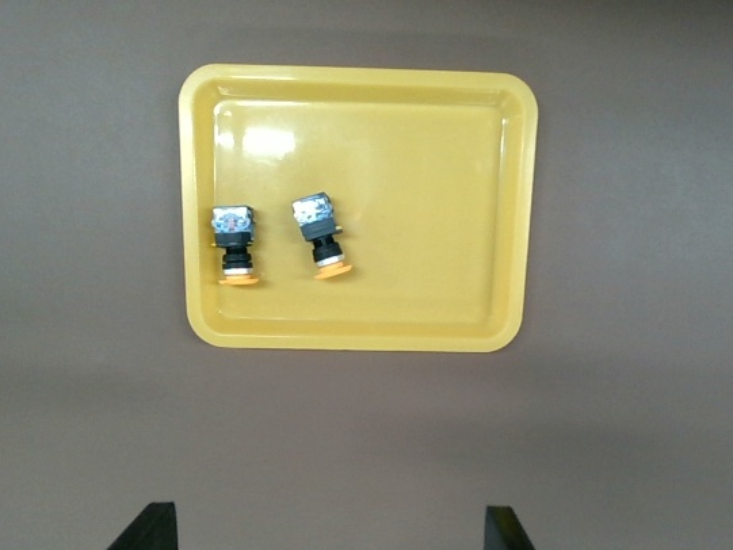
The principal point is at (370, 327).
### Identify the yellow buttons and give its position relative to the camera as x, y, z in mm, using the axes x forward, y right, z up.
(502, -128, 79)

